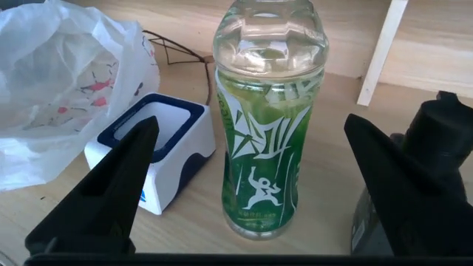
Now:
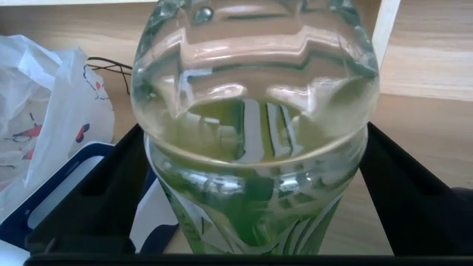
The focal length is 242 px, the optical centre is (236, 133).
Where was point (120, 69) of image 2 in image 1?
[163, 42]
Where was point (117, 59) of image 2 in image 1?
[161, 33]
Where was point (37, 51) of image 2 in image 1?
[105, 21]
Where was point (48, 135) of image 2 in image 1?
[119, 86]
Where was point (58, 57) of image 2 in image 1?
[122, 27]
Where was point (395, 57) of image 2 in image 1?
[406, 51]
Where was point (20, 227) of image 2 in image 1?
[112, 138]
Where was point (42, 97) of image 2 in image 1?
[103, 59]
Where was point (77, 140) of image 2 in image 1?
[135, 94]
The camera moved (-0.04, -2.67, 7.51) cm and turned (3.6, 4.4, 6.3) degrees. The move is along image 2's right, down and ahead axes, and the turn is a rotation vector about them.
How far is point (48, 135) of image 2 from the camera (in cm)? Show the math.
Match in image 1: (119, 86)
Lens distortion: small
With the camera's turn undone = (119, 86) rotated by (-3.6, -4.4, -6.3) degrees = (92, 114)
Parallax in x = 92 - 48 = 44 px
Pixels from centre = 92 - 236 = -144 px
Depth = (focal length · move right - pixels from centre · move ahead) / parallax = (242 · (-0.04) - (-144) · 7.51) / 44 = (-9.68 - (-1081.44)) / 44 = 1071.76 / 44 = 24.4 cm
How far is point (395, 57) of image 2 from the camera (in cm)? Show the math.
Match in image 1: (406, 51)
Lens distortion: small
With the camera's turn undone = (406, 51) rotated by (-3.6, -4.4, -6.3) degrees = (368, 55)
Parallax in x = 368 - 395 = -27 px
Pixels from centre = 368 - 236 = 132 px
Depth = (focal length · move right - pixels from centre · move ahead) / parallax = (242 · (-0.04) - 132 · 7.51) / (-27) = (-9.68 - 991.32) / (-27) = -1001 / (-27) = 37.1 cm
